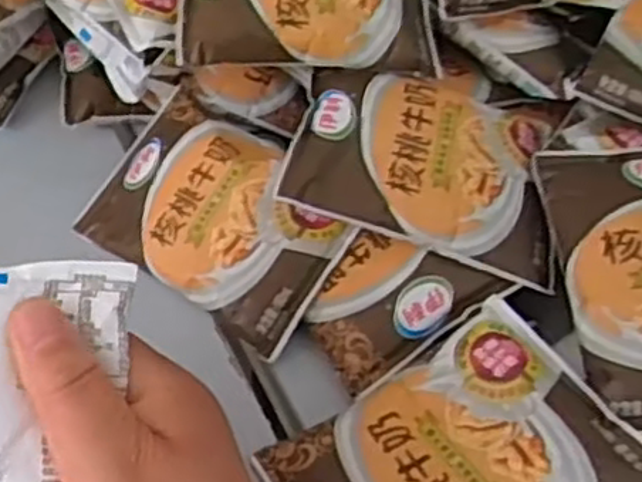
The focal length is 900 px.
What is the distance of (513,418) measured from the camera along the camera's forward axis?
38.7cm

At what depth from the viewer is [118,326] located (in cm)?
29.4

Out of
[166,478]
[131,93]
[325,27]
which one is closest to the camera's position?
[166,478]

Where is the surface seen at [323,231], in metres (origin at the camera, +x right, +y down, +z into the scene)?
(0.000, -0.005, 0.443)

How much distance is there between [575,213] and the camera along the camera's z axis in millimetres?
431

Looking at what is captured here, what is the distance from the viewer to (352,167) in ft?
1.397

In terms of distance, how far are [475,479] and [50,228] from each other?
0.241m

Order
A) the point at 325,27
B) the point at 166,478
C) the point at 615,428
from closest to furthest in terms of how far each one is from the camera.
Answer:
the point at 166,478, the point at 615,428, the point at 325,27

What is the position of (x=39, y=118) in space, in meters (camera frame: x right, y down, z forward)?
(-0.169, -0.074, 0.522)

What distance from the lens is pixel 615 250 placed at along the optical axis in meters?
0.418

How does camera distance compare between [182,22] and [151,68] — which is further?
[151,68]

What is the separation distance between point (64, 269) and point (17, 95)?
0.872 ft

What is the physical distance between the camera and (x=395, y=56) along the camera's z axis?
0.451 metres

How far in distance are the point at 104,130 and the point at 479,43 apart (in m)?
0.214

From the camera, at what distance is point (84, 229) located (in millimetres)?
466

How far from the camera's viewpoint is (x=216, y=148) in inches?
18.02

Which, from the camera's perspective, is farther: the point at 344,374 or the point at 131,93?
the point at 131,93

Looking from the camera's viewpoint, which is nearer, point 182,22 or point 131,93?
point 182,22

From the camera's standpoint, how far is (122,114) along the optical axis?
0.525 metres

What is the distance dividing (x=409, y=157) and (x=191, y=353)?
138 mm

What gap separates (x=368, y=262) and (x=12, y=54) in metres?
0.250

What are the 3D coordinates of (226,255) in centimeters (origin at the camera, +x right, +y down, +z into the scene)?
(-4.6, 0.7, 44.0)

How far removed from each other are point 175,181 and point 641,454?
0.235 meters
